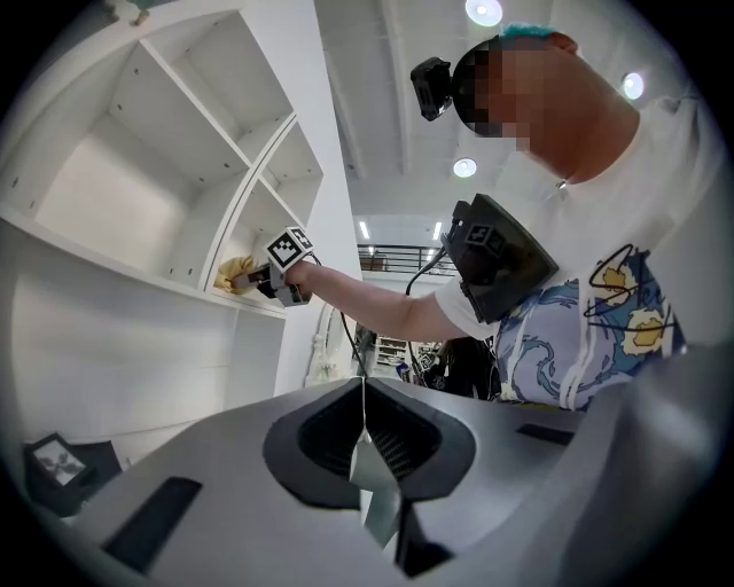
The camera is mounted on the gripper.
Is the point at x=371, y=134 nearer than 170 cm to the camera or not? Nope
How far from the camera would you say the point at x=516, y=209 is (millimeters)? 3610 mm, roughly.
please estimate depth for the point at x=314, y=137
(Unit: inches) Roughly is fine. Maybe 35 in.
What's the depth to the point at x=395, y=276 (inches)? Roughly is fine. Approximately 177 in.
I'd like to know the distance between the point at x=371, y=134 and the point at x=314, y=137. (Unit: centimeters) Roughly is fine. About 370 cm.
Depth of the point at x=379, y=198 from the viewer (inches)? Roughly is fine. 180 in from the camera.
